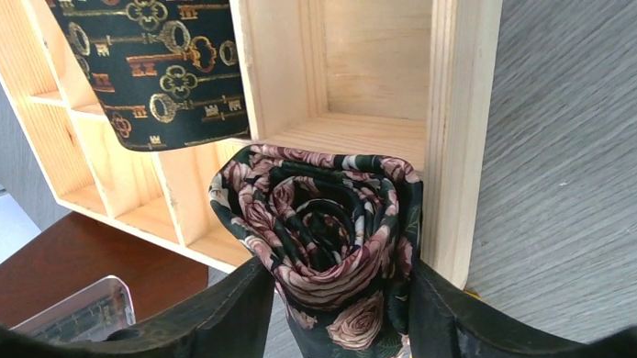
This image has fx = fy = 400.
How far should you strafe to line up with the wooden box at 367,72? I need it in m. right 0.013 m
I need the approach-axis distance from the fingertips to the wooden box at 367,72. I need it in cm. 8.3 cm
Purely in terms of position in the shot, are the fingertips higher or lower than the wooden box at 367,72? lower
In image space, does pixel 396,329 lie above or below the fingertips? below
